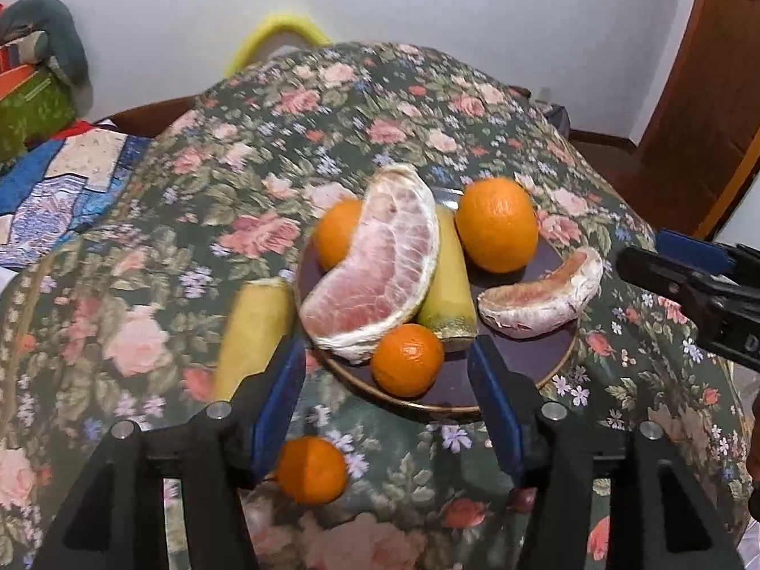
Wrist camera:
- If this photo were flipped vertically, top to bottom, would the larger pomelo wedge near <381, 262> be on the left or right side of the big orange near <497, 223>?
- Left
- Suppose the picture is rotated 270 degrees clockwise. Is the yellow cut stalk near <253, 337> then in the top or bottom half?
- Bottom
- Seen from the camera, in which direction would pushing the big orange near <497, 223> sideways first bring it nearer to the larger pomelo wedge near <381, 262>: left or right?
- Left
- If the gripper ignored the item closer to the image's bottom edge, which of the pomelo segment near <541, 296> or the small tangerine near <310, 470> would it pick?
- The pomelo segment
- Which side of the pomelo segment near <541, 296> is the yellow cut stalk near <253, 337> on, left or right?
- Left
